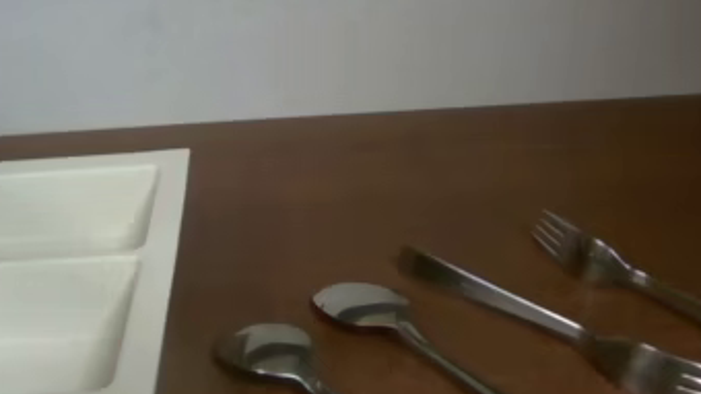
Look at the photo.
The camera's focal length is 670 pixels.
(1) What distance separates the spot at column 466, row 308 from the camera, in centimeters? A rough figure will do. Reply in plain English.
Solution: The distance between the lens and the spot at column 466, row 308 is 39 centimetres.
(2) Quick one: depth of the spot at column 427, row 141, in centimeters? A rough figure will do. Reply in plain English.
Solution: The z-distance from the camera to the spot at column 427, row 141 is 58 centimetres.
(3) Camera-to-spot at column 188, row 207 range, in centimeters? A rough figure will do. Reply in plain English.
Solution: Seen from the camera, the spot at column 188, row 207 lies at a depth of 48 centimetres.
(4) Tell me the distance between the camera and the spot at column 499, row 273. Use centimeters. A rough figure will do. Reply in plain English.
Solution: Along the camera's viewing axis, the spot at column 499, row 273 is 42 centimetres out.
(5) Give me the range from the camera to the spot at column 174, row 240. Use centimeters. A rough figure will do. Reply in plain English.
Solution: From where the picture was taken, the spot at column 174, row 240 is about 35 centimetres away.
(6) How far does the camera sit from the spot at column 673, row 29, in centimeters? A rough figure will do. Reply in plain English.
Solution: The distance from the camera to the spot at column 673, row 29 is 62 centimetres.
